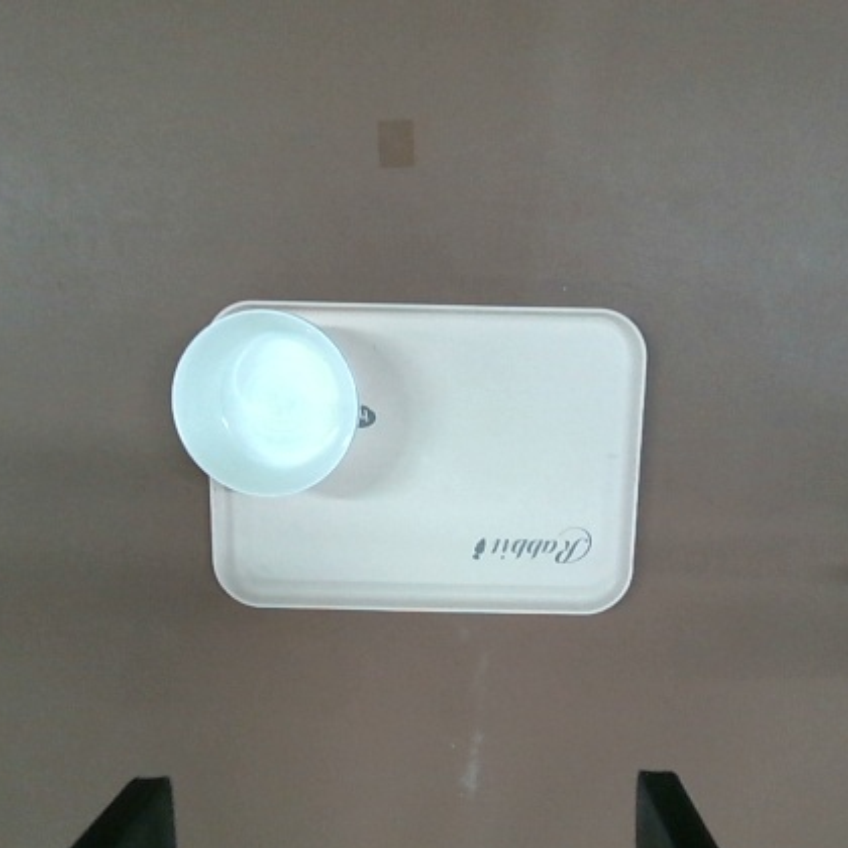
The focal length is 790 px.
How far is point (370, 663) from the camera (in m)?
0.596
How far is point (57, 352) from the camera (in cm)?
55.0
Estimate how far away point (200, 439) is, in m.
0.515
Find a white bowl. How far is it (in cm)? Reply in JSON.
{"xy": [265, 394], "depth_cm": 53.9}
